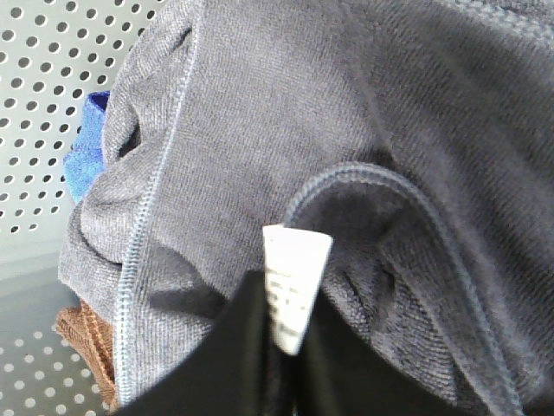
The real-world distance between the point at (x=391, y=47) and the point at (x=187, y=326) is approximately 117 millimeters.
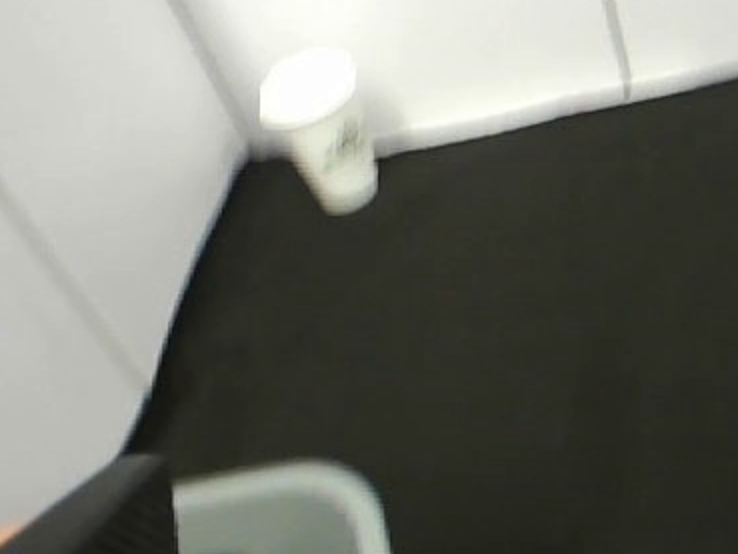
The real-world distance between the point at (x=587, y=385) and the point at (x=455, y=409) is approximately 91 millimeters.
